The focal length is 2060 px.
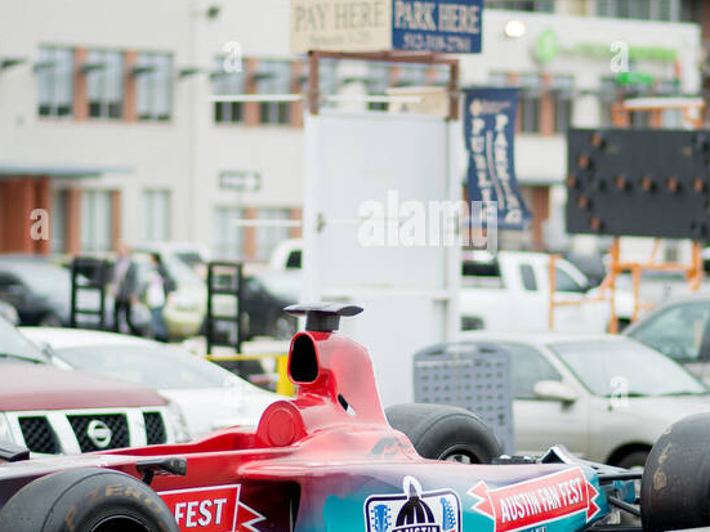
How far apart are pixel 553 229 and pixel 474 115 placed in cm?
4760

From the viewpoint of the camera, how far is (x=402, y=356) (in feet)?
60.2

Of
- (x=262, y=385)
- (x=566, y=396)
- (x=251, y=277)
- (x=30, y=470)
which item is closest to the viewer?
(x=30, y=470)

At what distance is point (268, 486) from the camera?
7.59 meters

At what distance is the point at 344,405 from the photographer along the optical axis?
8.17 meters

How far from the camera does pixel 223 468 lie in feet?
24.8

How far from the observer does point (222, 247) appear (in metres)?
63.7

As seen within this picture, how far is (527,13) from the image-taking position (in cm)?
7417

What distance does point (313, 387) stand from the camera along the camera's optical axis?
815cm

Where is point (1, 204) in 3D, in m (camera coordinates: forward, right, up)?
(60.30, -10.25, 1.79)

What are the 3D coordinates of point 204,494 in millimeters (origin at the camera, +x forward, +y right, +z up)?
(7418, -541, -820)

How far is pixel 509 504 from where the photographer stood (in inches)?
324

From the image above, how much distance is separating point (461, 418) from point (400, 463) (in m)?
1.80

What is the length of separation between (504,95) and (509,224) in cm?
144

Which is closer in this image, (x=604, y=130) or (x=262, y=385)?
(x=262, y=385)

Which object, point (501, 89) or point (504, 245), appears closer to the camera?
point (501, 89)

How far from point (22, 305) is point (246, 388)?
25.9 m

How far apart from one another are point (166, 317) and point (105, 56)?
1098 inches

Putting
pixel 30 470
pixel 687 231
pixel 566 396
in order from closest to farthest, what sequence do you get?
pixel 30 470 < pixel 566 396 < pixel 687 231

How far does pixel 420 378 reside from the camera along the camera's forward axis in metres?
15.8

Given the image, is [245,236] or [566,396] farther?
[245,236]

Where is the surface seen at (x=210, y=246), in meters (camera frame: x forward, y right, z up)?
(63.61, -4.44, 0.59)

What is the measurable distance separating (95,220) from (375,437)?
5442 cm
